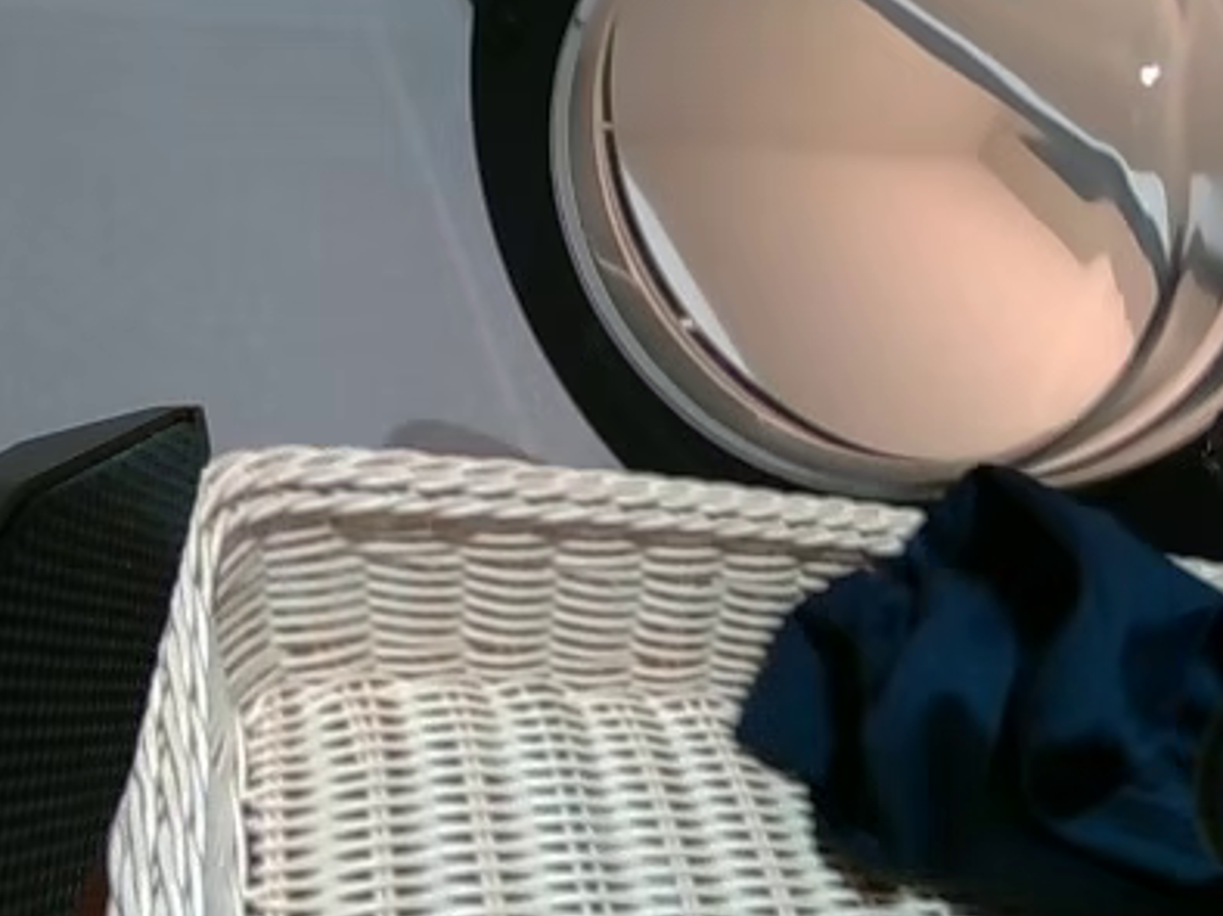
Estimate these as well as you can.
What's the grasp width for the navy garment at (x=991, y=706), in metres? 0.110 metres
